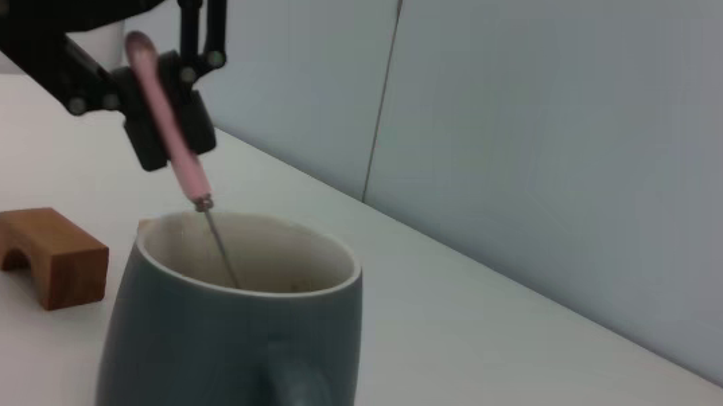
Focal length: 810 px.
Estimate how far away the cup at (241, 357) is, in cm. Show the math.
Actual size ≈ 8.8 cm
Opposite edges: (105, 342), (357, 371)
Size in the image = √((357 - 105)² + (371 - 342)²) = 254 px
Distance = focal length × actual size / size in the image = 810 × 8.8 / 254 = 28.1 cm
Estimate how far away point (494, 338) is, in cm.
47.2
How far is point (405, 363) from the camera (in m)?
0.418
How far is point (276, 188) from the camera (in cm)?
66.0
